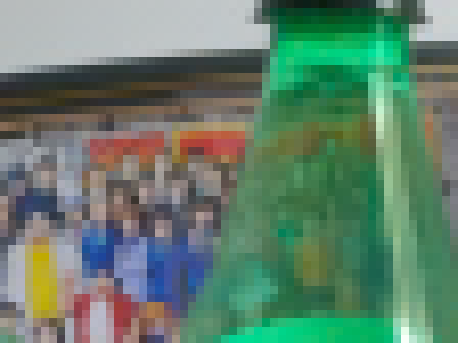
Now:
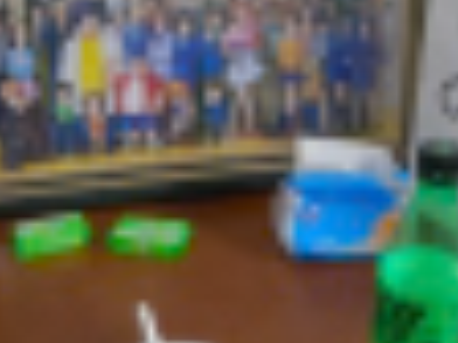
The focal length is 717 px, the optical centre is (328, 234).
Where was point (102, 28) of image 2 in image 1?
[54, 231]
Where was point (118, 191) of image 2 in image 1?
out of view
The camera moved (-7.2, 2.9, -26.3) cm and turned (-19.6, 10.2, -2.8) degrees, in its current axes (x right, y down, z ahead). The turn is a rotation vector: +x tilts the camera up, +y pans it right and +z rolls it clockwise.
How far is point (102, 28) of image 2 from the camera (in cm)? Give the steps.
In image 1: (54, 231)
Lens distortion: too large to triangulate
Depth ≈ 76.7 cm
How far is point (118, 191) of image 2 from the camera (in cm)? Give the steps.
In image 1: out of view, so can't triangulate
Depth ≈ 82.9 cm
